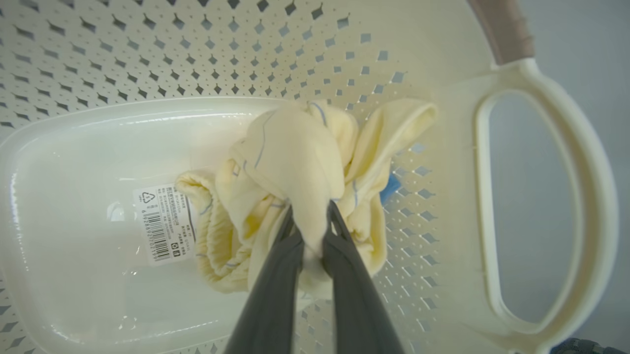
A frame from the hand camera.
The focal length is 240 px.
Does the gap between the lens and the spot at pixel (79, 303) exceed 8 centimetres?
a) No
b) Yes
b) Yes
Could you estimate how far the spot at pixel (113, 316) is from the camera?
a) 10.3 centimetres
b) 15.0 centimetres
b) 15.0 centimetres
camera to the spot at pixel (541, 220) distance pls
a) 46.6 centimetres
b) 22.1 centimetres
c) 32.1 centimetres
c) 32.1 centimetres
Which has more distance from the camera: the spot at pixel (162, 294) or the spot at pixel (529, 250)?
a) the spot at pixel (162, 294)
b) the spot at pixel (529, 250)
b) the spot at pixel (529, 250)
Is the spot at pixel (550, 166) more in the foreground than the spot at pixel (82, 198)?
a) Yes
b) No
b) No
